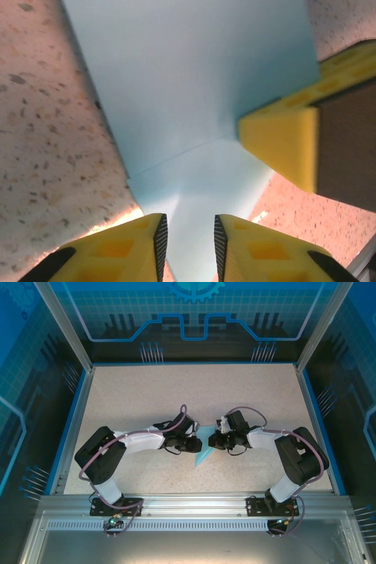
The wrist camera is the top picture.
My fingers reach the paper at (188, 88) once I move 0.2 centimeters to the left, 4.5 centimeters up and 4.5 centimeters forward.
